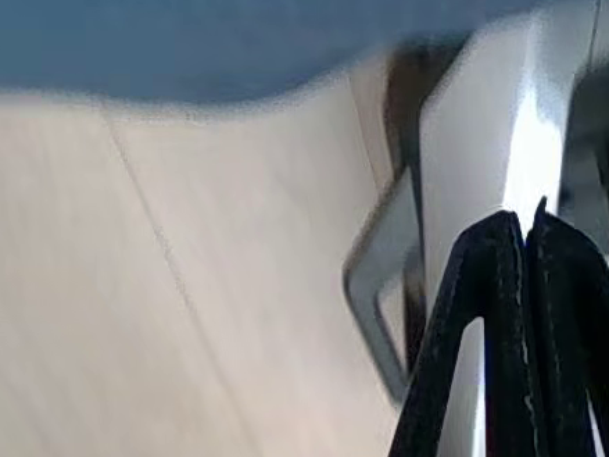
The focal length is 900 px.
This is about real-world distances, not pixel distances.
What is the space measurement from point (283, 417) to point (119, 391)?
0.169 m

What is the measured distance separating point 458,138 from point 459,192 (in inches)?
1.37

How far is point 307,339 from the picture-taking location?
908 millimetres

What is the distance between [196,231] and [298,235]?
0.091 meters

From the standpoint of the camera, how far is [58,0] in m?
0.142

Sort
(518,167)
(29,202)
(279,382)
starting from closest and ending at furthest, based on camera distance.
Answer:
(518,167) → (29,202) → (279,382)

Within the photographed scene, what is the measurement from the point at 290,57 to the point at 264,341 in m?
0.751

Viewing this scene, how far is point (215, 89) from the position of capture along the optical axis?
190 millimetres

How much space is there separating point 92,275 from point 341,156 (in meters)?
0.255

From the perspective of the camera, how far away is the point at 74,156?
785mm

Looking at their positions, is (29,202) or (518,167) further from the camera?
(29,202)

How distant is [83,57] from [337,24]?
43 millimetres

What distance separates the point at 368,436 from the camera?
99.2 cm

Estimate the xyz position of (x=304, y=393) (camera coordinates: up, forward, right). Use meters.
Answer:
(-0.173, 0.950, 0.002)

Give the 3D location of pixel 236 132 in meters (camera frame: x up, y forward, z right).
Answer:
(0.080, 0.780, -0.054)

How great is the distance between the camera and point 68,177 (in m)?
0.797

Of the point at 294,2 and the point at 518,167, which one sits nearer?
the point at 294,2

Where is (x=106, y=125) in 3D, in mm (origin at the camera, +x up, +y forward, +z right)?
(83, 773, -158)

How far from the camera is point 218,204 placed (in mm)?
815

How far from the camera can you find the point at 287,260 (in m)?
0.853

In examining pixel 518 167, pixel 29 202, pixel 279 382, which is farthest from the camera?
pixel 279 382

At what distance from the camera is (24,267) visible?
2.785 ft
